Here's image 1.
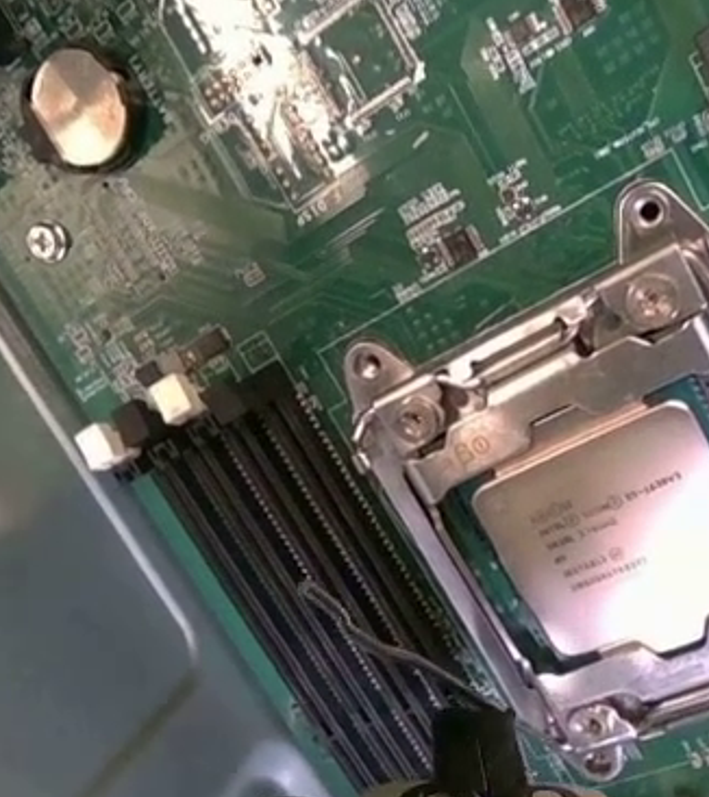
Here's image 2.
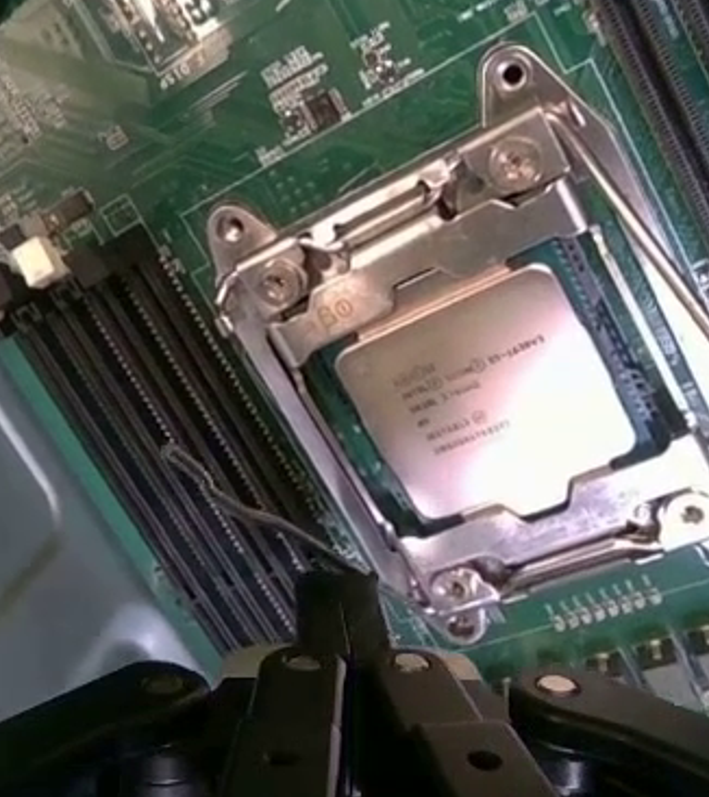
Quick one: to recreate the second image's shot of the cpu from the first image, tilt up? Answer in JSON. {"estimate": "no"}
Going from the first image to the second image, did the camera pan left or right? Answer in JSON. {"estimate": "right"}
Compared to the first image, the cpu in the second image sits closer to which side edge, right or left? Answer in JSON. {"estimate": "left"}
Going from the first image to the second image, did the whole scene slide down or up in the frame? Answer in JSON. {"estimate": "up"}
